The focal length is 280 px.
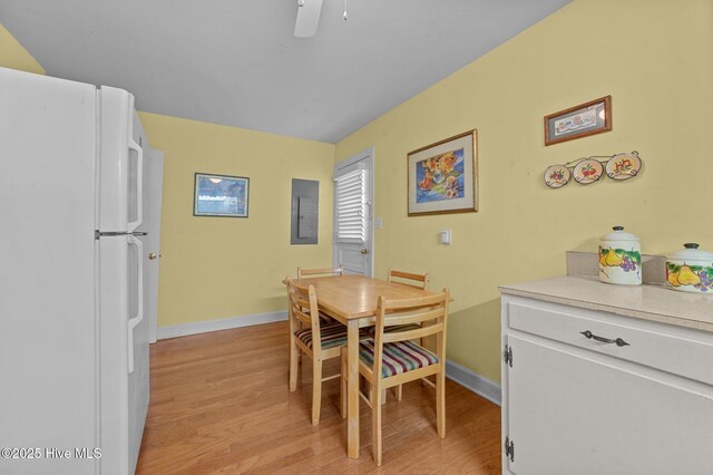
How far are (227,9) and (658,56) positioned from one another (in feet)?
7.14

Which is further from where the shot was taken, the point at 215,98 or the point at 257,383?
the point at 215,98

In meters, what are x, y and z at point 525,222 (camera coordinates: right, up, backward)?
(1.06, 0.09, -1.76)

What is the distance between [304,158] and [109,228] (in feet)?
9.82

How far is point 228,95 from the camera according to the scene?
8.52 feet

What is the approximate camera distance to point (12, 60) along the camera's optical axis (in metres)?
1.88

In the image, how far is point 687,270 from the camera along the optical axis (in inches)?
42.2

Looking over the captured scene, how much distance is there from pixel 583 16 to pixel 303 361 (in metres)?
3.00

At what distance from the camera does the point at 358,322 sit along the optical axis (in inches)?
56.2

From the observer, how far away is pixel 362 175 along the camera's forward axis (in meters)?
3.30

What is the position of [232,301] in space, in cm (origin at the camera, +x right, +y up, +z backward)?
(-151, -78, -341)

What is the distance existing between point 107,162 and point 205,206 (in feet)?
7.90

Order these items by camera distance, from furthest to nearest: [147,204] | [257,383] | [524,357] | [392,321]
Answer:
[257,383] > [147,204] > [392,321] > [524,357]

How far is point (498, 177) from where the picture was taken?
6.26 ft

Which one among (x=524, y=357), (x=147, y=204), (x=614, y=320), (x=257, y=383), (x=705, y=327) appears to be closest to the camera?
(x=705, y=327)

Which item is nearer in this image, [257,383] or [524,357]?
[524,357]

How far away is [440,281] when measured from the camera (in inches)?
91.4

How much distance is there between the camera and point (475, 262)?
2.05 meters

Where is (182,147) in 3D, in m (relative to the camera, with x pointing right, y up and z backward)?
(-1.95, 1.00, -3.14)

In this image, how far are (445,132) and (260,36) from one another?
59.0 inches

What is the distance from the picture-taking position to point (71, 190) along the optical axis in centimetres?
98

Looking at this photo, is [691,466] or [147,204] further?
[147,204]

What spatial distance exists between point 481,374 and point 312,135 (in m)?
3.19
